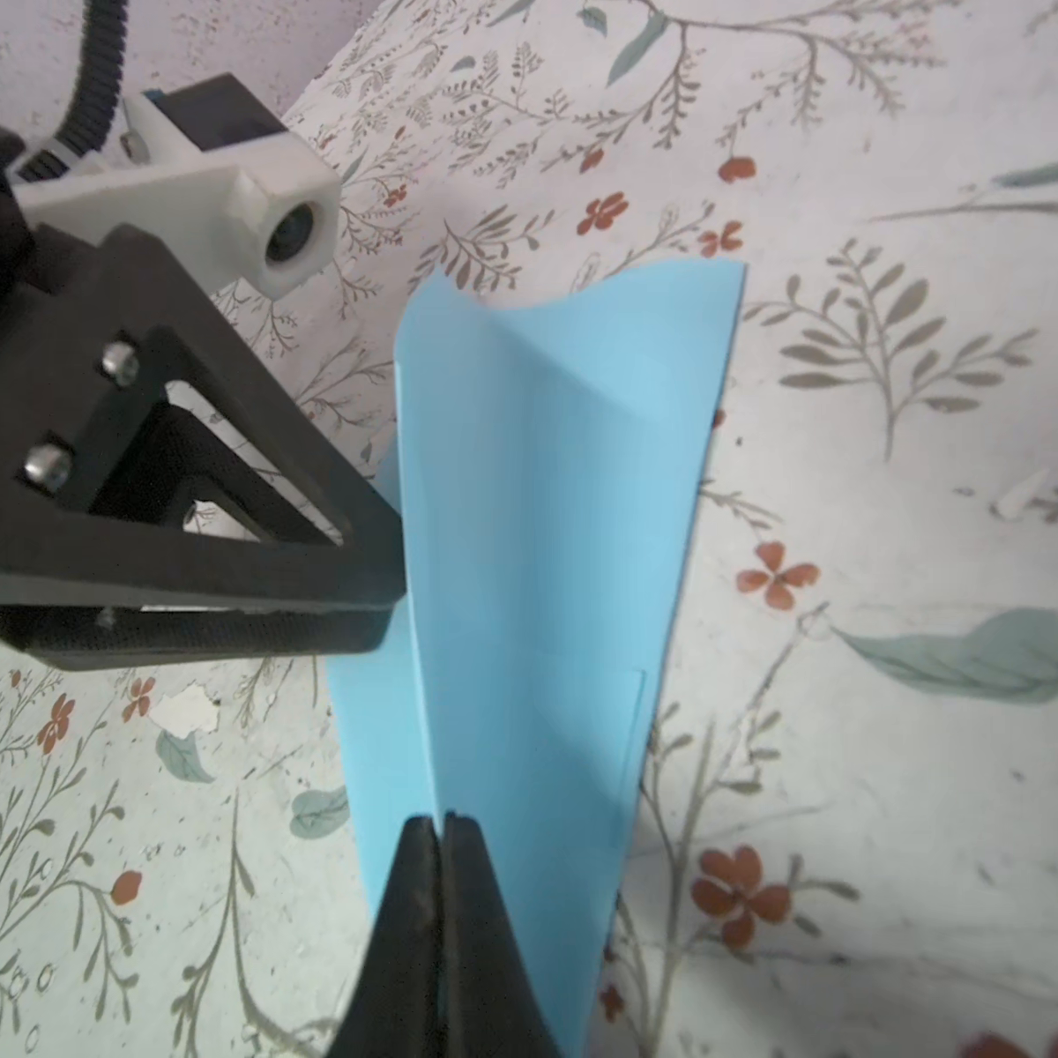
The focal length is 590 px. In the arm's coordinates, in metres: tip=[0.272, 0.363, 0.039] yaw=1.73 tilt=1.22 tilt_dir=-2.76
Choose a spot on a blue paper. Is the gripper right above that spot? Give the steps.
Blue paper: at (581, 391)
Where the gripper would land: (498, 875)
Error right in the image ≈ 0.035 m
Error up in the image ≈ 0.097 m
Image right, in the arm's axes = (cos(yaw), sin(yaw)) = (cos(1.73), sin(1.73)) = (-0.159, 0.987)
Image up, in the arm's axes = (-sin(yaw), cos(yaw)) = (-0.987, -0.159)
Move = error right × image right + error up × image up = 0.035 × (-0.159, 0.987) + 0.097 × (-0.987, -0.159) = (-0.101, 0.019) m
Goal = tip + move = (0.272, 0.363) + (-0.101, 0.019) = (0.171, 0.382) m
Length of the move = √((-0.101)² + 0.019²) = 0.103 m
Lined up (within 0.02 m)? 0.103 ≥ 0.02, so no
